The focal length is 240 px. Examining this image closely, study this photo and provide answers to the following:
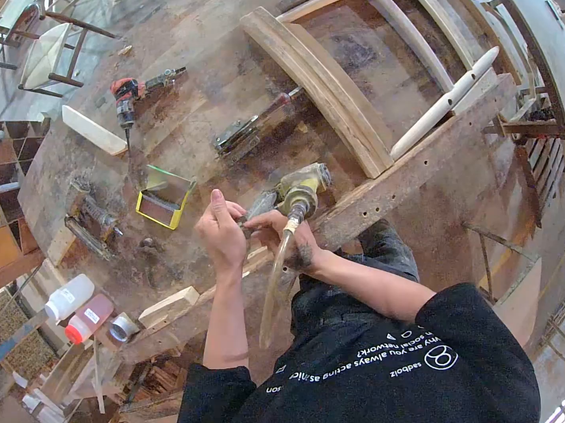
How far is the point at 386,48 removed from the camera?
501 millimetres

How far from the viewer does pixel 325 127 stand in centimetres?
54.2

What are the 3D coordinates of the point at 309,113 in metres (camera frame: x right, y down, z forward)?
(0.064, -0.228, 0.532)

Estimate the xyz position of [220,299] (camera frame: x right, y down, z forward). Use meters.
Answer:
(-0.095, 0.138, 0.352)

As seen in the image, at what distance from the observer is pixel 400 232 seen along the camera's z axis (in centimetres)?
148.3

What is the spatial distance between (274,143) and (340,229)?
243 mm

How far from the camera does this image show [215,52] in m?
0.490

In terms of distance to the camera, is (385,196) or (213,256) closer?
(213,256)

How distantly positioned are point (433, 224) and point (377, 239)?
1115 millimetres

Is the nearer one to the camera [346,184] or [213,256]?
[213,256]

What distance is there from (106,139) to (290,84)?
19.58 inches

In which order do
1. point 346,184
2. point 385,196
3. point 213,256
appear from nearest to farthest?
1. point 213,256
2. point 385,196
3. point 346,184

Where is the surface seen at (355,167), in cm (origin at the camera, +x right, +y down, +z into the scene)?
(17.8, -10.7, 57.0)

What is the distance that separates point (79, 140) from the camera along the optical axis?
524mm

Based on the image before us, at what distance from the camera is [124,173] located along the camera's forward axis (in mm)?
551

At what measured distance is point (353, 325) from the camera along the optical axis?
35.2cm

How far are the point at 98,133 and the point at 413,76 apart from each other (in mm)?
878

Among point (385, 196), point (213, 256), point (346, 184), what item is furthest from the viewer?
point (346, 184)

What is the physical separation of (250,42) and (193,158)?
328 mm

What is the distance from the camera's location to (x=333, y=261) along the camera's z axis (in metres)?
0.395

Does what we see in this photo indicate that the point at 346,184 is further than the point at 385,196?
Yes

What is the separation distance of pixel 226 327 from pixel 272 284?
0.152 m

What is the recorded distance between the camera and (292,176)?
1.687 ft
